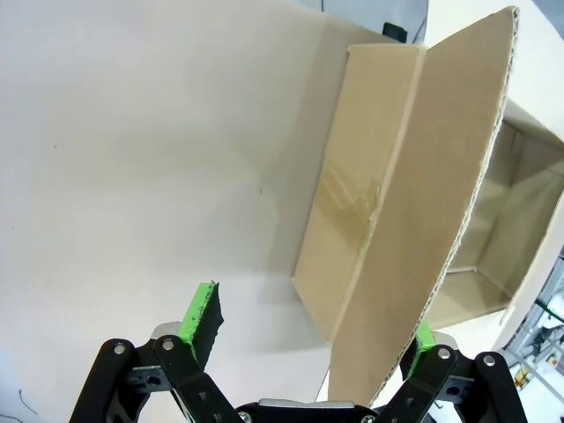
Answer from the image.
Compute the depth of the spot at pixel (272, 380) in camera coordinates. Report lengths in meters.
0.433 m

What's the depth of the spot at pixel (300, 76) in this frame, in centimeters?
26.3 cm

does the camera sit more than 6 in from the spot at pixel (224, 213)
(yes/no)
yes

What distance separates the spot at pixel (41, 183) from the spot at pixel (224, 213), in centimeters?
17.7 cm

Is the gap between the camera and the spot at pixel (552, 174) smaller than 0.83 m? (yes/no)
yes

